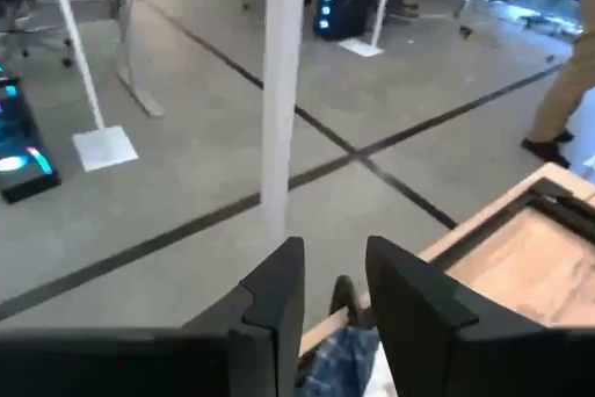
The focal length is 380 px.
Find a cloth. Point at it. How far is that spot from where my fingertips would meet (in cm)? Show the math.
Where the fingertips would meet: at (340, 258), depth ≈ 11.0 cm
Cloth: at (338, 379), depth ≈ 41.1 cm
Ahead = object depth - fingertip depth = 41.1 - 11.0 = 30.1 cm
Right of the fingertips ≈ 2.6 cm
Down from the fingertips ≈ 18.6 cm
Straight-line distance = √(ahead² + right² + down²) = √(30.1² + 2.6² + 18.6²) = 35.5 cm
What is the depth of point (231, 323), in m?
0.060
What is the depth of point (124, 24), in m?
2.196
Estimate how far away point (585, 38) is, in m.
1.981
